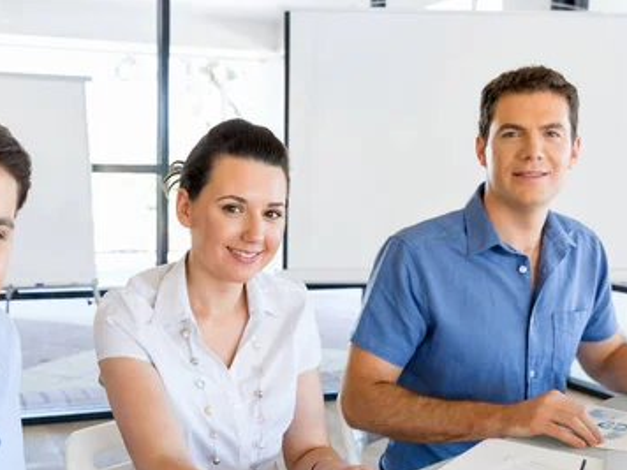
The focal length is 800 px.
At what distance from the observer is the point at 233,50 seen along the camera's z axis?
5185mm

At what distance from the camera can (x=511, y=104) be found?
1.96 metres

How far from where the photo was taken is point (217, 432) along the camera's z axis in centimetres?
145

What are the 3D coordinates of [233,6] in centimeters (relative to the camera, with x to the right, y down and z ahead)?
(-53, -151, 532)

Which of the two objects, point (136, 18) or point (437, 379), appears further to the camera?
point (136, 18)

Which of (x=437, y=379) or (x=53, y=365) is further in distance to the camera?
(x=53, y=365)

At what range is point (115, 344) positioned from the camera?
1.38 meters

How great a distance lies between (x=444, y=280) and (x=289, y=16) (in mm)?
2325

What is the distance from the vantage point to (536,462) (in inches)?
54.8

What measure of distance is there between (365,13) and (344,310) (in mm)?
2263

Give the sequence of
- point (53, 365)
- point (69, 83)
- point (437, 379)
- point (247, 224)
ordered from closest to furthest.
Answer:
1. point (247, 224)
2. point (437, 379)
3. point (69, 83)
4. point (53, 365)

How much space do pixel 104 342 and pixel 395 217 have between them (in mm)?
2848

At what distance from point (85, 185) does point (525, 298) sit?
2616mm

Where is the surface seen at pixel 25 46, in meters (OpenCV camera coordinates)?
(-1.59, -1.04, 4.36)

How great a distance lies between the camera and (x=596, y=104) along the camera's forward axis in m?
4.30

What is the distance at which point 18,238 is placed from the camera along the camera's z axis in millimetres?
3732

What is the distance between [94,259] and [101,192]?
41 cm

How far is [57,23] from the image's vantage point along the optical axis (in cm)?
457

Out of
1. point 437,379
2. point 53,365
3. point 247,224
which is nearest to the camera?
point 247,224

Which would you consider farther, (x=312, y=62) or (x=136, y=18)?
(x=136, y=18)

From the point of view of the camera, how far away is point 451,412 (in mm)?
1620

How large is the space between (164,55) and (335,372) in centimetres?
219

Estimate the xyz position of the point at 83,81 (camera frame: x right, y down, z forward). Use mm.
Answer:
(-1136, -759, 3916)
